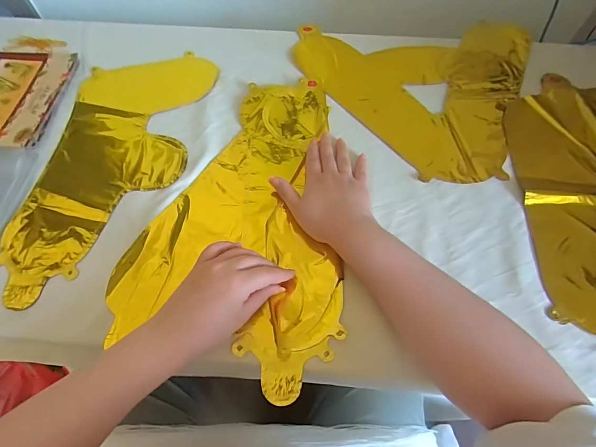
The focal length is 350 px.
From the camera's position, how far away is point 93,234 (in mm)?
427

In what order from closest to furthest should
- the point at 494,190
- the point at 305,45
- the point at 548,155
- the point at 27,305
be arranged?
the point at 27,305 → the point at 494,190 → the point at 548,155 → the point at 305,45

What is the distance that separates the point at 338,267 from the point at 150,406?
1.214 ft

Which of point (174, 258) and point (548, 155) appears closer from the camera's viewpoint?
point (174, 258)

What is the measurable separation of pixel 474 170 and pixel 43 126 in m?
0.620

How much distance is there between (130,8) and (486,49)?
1.148 metres

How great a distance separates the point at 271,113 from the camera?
524 mm

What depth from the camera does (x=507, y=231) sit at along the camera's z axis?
1.430 feet

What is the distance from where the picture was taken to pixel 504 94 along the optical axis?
0.550 metres

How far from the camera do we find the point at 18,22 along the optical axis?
2.080 ft

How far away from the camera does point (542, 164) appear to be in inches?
20.77

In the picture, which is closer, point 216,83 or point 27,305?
point 27,305

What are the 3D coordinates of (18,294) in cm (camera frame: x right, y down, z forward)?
(-32.1, 8.2, 38.7)

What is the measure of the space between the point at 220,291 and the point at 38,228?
0.925 ft

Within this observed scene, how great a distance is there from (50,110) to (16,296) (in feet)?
0.957

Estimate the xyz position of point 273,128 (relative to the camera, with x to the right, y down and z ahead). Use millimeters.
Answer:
(-37, -140, 511)

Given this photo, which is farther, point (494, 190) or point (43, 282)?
point (494, 190)

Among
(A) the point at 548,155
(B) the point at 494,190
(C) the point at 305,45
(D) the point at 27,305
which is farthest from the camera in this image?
(C) the point at 305,45

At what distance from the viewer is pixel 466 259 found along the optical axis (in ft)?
1.366

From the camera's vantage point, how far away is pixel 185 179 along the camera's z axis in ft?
1.537

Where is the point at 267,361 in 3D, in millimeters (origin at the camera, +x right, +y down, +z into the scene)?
(-33, 145, 363)

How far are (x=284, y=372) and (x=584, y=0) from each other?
94.8cm

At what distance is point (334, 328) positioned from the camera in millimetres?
371
